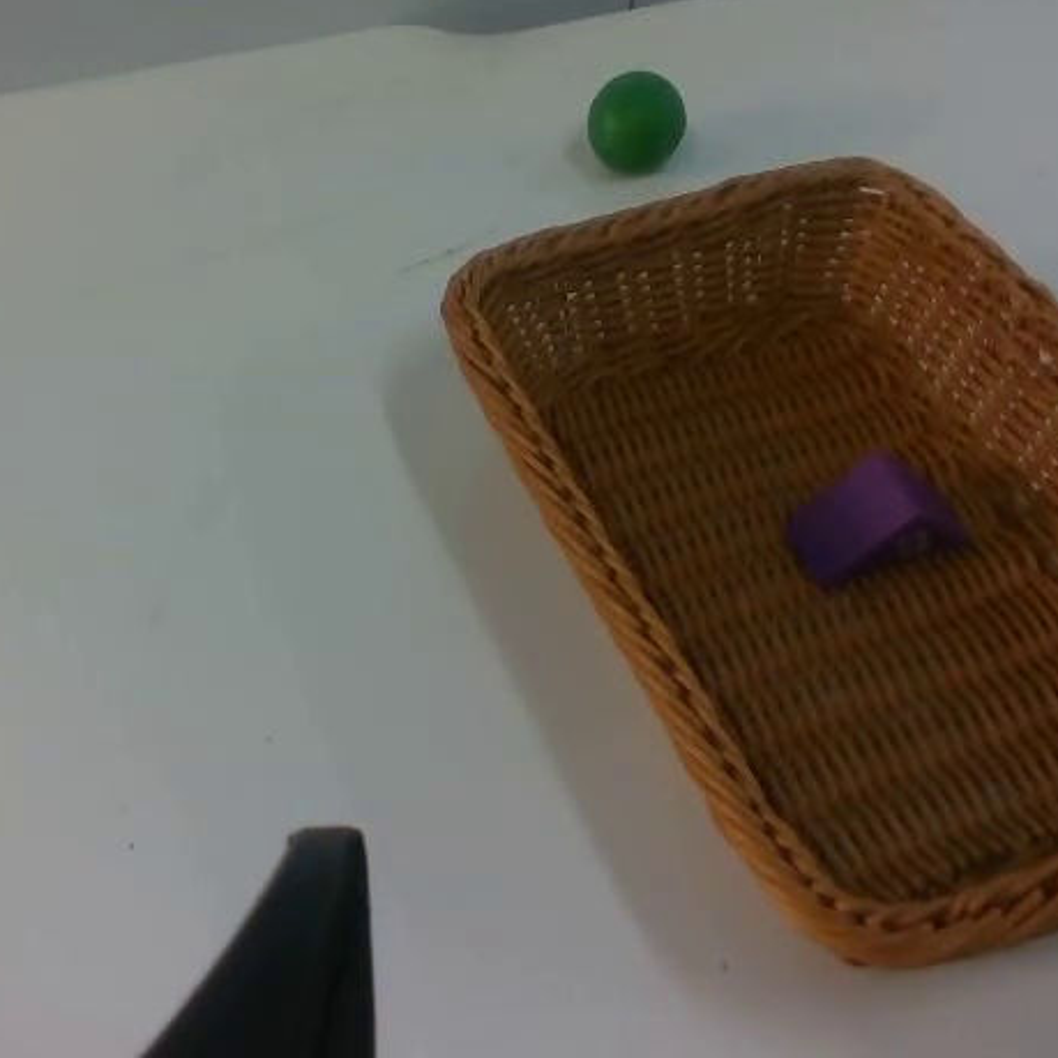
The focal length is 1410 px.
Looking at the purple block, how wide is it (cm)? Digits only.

3.6

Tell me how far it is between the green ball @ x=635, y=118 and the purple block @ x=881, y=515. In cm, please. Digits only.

25.0

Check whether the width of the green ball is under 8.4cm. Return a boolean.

true

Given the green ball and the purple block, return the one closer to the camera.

purple block

